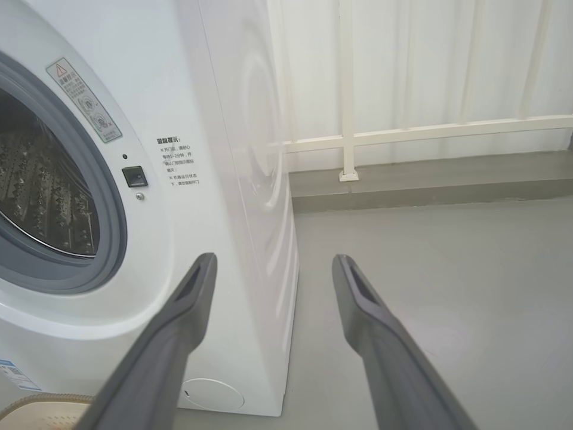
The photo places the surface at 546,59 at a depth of 101.6 centimeters.
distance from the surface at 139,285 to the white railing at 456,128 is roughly 117.3 centimeters
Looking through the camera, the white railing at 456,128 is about 112.0 centimeters away.
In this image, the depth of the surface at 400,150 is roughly 127.3 centimeters.
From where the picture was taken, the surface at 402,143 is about 125.5 centimeters away.
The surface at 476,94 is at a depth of 108.9 centimeters.
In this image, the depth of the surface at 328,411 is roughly 50.1 centimeters.
